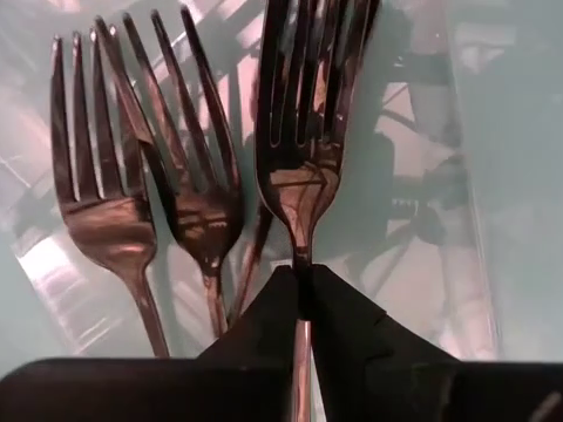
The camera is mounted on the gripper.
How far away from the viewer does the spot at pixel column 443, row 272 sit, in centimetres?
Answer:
11.3 centimetres.
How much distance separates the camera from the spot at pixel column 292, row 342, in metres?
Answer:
0.064 metres.
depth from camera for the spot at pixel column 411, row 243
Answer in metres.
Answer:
0.111 metres.
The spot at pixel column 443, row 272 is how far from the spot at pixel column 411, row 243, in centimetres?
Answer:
1.4 centimetres.
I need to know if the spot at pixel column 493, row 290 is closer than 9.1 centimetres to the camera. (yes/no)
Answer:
No.
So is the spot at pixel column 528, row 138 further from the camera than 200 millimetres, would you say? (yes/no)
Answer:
No.
